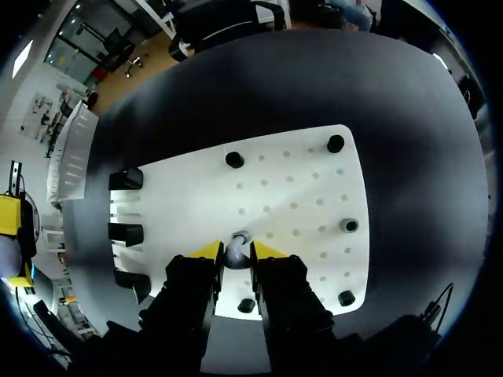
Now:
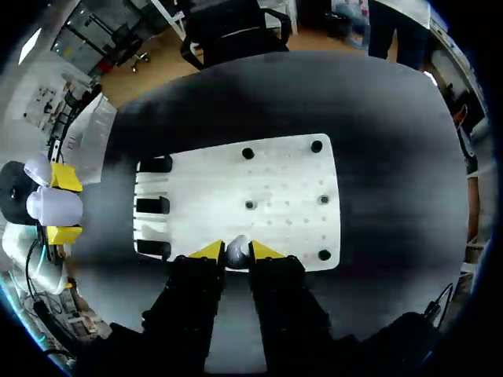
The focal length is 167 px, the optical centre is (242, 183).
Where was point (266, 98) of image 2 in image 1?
[259, 84]
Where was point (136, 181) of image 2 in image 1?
[110, 199]
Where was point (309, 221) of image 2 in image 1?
[327, 253]
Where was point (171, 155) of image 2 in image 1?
[141, 168]
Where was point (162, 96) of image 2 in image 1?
[139, 96]
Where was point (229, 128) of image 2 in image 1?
[212, 126]
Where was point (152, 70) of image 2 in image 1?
[145, 75]
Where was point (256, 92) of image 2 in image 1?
[246, 78]
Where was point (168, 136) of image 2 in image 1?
[143, 142]
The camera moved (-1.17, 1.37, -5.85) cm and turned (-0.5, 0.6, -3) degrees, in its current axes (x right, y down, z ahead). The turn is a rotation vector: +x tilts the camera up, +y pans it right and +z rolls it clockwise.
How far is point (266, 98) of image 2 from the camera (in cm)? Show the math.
Same point in image 1: (259, 84)
Lens distortion: too large to triangulate
Depth ≈ 21.4 cm
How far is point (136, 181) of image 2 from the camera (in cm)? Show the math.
Same point in image 1: (110, 199)
Lens distortion: too large to triangulate
Depth ≈ 24.5 cm
